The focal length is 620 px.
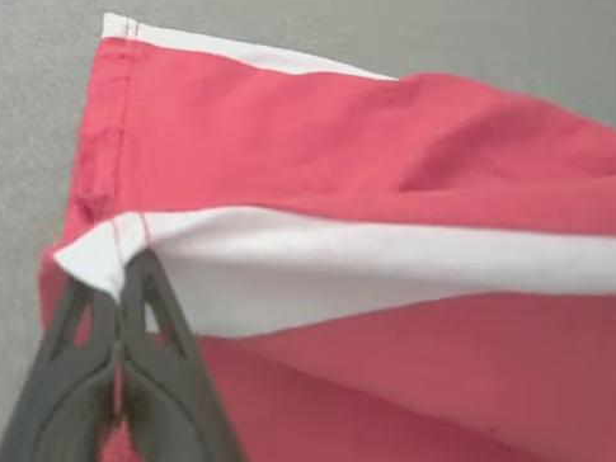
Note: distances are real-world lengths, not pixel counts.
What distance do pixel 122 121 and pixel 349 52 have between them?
0.14 m

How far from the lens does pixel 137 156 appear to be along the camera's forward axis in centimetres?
24.6

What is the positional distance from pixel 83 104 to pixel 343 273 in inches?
7.08

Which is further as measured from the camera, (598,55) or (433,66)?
(598,55)

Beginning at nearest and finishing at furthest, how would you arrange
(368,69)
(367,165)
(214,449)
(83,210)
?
(214,449), (83,210), (367,165), (368,69)

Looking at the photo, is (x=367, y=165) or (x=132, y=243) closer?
(x=132, y=243)

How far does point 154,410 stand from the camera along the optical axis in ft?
0.24

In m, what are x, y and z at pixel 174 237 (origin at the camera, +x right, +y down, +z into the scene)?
(-0.022, 0.001, 0.102)

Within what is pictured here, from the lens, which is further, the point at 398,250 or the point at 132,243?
the point at 398,250

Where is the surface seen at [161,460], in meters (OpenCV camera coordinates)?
(-0.016, 0.026, 0.068)

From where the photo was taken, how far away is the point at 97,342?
77 millimetres

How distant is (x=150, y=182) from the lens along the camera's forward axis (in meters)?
0.24

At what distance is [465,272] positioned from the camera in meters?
0.14

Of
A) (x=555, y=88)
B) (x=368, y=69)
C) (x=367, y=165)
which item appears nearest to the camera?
(x=367, y=165)

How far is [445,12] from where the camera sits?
1.359 feet

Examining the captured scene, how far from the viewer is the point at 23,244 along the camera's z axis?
0.685 feet

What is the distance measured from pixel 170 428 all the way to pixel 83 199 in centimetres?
17.2

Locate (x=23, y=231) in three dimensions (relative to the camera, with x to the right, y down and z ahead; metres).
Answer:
(-0.102, 0.001, 0.212)

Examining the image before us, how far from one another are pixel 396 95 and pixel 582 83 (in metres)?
0.15

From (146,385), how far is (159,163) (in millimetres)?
182

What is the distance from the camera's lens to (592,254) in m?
0.16

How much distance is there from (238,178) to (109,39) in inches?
4.10

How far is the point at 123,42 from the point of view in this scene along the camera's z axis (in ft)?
0.95
